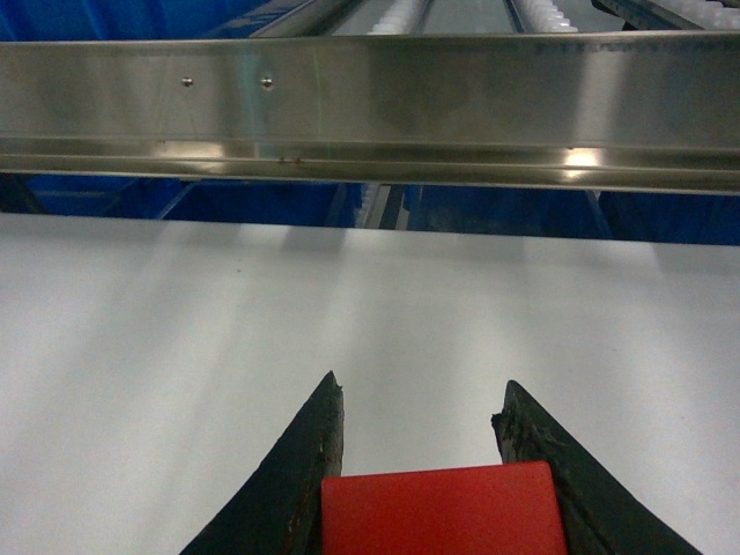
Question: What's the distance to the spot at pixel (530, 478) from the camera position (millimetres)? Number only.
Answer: 73

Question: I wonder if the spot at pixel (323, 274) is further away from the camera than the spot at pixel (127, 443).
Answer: yes

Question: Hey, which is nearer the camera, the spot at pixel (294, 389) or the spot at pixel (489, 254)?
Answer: spot at pixel (294, 389)

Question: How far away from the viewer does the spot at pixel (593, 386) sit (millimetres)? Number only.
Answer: 321

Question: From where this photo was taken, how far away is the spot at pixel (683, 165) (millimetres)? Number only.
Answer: 313

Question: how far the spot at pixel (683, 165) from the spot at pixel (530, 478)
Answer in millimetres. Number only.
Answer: 322

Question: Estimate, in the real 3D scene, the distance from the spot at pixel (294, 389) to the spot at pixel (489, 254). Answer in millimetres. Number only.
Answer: 204

